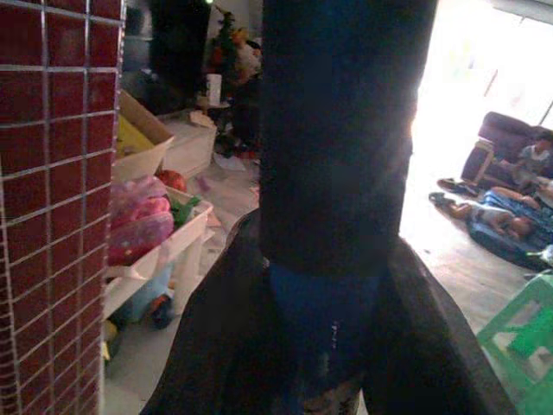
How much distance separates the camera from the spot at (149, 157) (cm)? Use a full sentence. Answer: The spot at (149, 157) is at a depth of 90.1 centimetres.
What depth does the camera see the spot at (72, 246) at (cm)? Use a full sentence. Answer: From the lens, the spot at (72, 246) is about 42.6 centimetres away.
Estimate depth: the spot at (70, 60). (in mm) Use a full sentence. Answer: The depth of the spot at (70, 60) is 328 millimetres.
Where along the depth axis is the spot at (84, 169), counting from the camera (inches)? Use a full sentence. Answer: The camera is separated from the spot at (84, 169) by 15.7 inches.
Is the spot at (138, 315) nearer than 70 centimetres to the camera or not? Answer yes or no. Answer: No.
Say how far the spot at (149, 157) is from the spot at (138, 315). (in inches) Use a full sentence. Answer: Measured in 3D, the distance from the spot at (149, 157) to the spot at (138, 315) is 18.8 inches.
